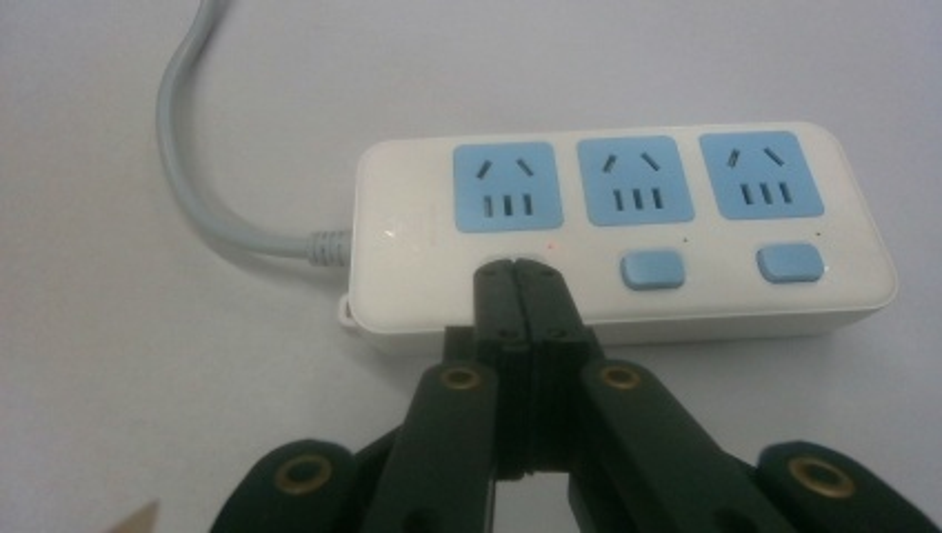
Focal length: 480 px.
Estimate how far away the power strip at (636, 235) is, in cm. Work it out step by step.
Actual span ≈ 16.3 cm
Edge pixels: (353, 249), (872, 225)
Span in pixels = sqrt((872 - 353)^2 + (249 - 225)^2) = 520 px
Depth = focal length * actual span / span in pixels = 480 * 16.3 / 520 = 15.0 cm
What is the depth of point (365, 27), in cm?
22.9
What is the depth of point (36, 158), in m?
0.203
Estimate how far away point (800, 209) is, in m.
0.152
